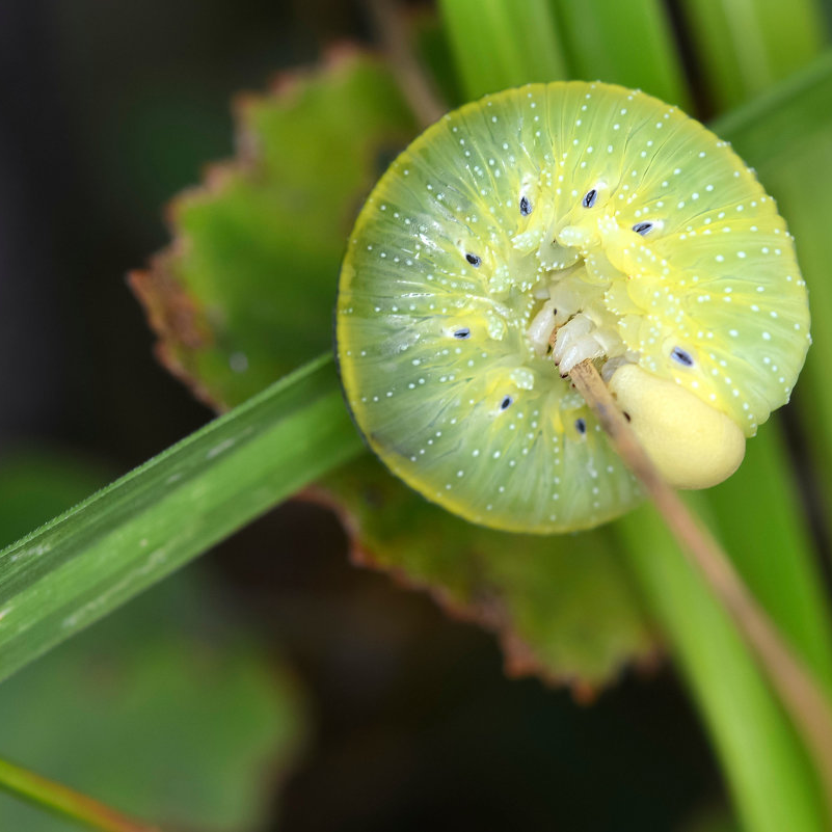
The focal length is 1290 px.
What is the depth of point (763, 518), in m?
0.050
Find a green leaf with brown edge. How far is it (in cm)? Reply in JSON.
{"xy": [286, 318], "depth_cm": 4.7}
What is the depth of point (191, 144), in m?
0.063
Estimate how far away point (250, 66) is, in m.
0.064
